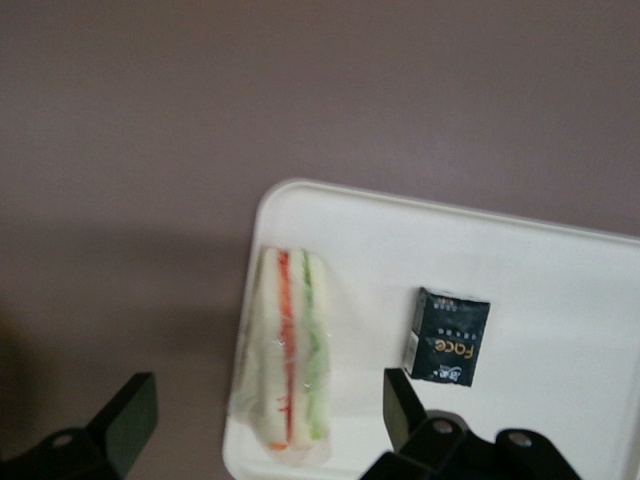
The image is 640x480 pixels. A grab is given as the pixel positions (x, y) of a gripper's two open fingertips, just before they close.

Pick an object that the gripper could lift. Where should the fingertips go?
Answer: [[388, 328], [490, 332]]

